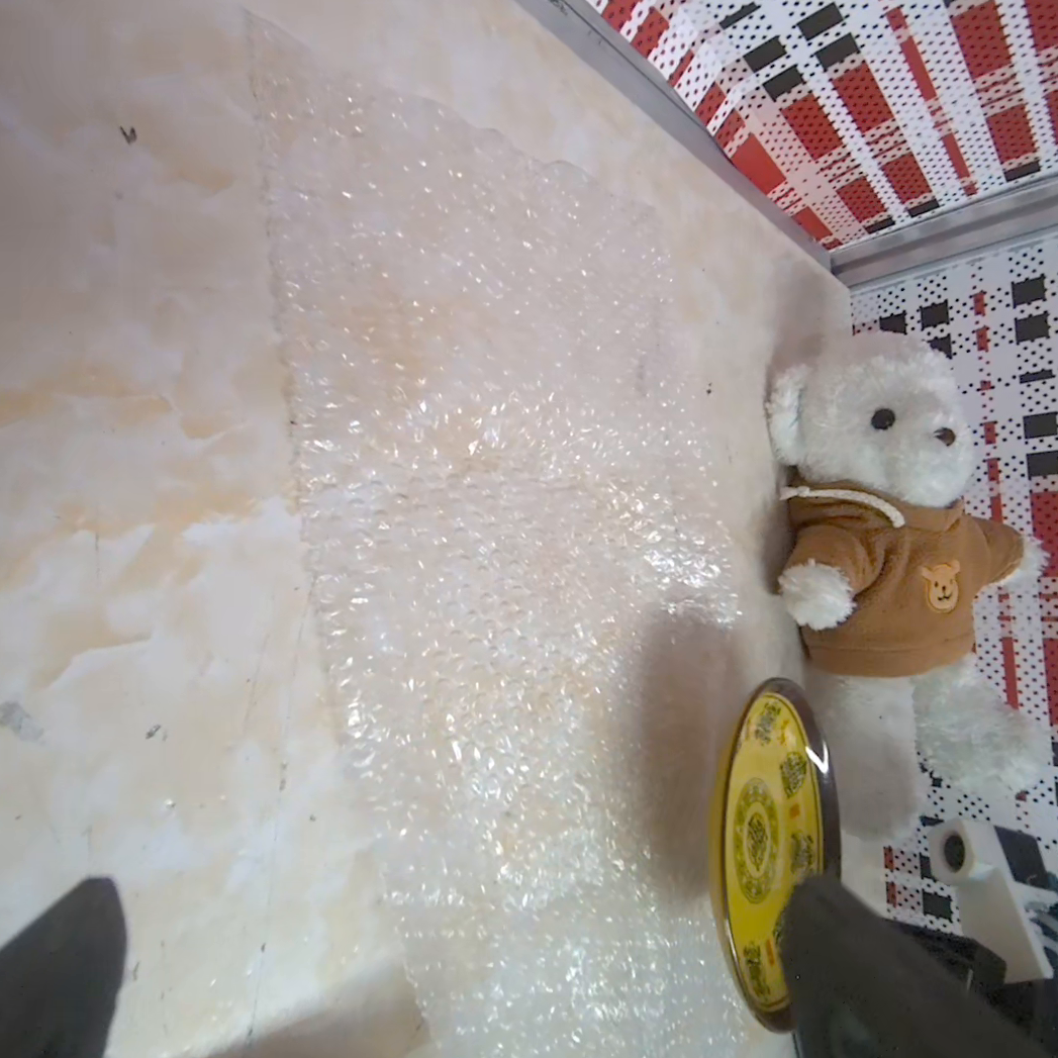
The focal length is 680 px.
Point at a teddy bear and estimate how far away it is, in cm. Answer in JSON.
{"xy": [889, 565], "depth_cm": 44.1}
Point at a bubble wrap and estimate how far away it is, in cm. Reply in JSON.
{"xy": [498, 439], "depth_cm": 28.7}
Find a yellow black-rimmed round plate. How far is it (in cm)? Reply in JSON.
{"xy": [775, 808], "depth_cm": 34.7}
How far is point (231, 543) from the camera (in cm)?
20.2
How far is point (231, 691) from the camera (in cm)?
19.8
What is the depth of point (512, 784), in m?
0.276
